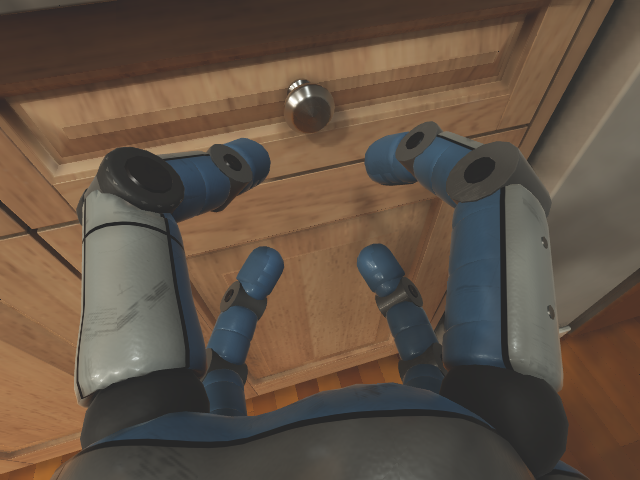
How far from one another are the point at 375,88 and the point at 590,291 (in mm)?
684

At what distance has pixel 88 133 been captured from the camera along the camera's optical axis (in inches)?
8.53

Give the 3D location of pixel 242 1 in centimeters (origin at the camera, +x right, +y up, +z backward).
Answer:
(-4.3, 13.3, -18.5)

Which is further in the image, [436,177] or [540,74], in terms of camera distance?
[540,74]

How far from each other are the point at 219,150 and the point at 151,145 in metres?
0.185

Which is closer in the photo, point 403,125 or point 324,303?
point 403,125

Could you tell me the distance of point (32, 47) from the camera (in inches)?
6.90

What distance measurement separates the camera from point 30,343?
37.0 cm

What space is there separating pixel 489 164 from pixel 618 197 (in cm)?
46.5

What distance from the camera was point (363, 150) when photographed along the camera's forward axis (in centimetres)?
28.8

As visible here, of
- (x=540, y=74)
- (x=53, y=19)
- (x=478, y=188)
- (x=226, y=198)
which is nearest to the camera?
(x=478, y=188)

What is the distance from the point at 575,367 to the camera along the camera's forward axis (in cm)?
86.8

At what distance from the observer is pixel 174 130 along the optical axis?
23.5 centimetres

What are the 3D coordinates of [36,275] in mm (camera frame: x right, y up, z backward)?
(-250, -31, -293)

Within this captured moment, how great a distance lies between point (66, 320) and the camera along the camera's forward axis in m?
0.351

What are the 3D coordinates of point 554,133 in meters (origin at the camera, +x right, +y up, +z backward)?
(0.234, 0.106, -0.332)

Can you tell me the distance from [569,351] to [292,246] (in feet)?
3.034

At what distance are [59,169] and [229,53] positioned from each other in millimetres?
146

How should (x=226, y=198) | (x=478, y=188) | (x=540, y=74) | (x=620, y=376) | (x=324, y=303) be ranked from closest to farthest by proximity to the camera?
(x=478, y=188)
(x=226, y=198)
(x=540, y=74)
(x=324, y=303)
(x=620, y=376)

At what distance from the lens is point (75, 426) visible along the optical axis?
572 millimetres

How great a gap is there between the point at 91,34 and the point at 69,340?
1.123 ft

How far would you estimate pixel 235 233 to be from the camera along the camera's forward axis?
32.2 centimetres

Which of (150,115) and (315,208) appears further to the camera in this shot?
(315,208)
